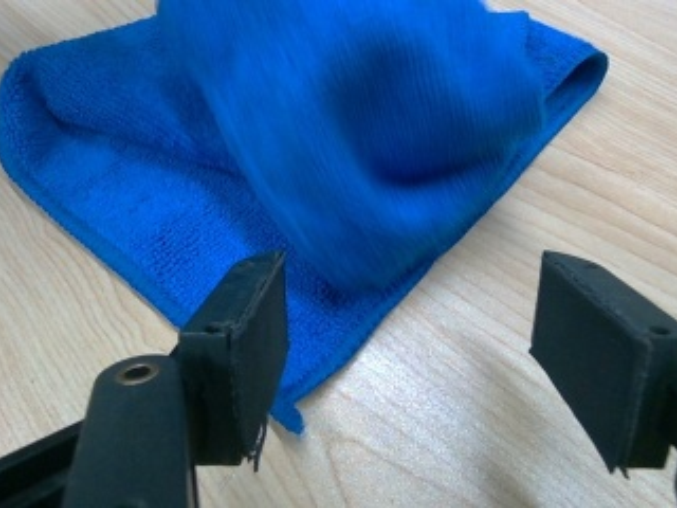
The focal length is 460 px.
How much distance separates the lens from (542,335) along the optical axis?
89 millimetres

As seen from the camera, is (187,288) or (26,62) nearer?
(187,288)

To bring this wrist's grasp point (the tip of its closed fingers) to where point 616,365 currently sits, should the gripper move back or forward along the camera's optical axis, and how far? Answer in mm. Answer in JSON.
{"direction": "back", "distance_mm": 44}

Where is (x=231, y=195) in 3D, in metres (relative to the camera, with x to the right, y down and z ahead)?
(-0.036, -0.020, 0.159)

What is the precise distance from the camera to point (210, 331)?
0.069 m

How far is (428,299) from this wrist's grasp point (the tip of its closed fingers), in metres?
0.027

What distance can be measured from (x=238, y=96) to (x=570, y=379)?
3.90 inches

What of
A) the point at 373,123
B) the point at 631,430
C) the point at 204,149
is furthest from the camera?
the point at 204,149

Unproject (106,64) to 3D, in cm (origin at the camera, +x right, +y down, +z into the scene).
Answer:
(-8.2, -6.7, 16.9)

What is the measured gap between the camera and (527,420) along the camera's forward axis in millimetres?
115

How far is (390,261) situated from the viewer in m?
0.122

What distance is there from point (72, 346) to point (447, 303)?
4.29 inches

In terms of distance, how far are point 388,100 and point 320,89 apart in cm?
1.6

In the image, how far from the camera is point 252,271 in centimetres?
8.7

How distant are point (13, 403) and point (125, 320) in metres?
0.034

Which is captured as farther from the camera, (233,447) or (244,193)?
(244,193)

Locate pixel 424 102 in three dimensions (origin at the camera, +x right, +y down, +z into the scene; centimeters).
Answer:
(2.1, -3.6, 10.9)

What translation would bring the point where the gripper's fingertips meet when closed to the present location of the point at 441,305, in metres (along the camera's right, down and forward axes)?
(0.013, 0.009, 0.023)

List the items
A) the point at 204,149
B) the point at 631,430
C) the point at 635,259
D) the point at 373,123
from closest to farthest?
the point at 631,430 → the point at 373,123 → the point at 635,259 → the point at 204,149

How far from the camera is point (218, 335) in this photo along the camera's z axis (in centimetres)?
6.7

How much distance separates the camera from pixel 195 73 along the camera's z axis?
12.5 centimetres

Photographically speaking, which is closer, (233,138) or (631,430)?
(631,430)

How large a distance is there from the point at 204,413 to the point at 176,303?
0.075 meters

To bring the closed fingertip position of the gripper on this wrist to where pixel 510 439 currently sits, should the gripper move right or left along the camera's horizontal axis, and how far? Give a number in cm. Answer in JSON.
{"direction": "right", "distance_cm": 2.7}

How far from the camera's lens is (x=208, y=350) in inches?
2.66

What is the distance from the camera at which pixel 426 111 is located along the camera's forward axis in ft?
0.362

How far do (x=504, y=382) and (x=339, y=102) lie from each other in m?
0.084
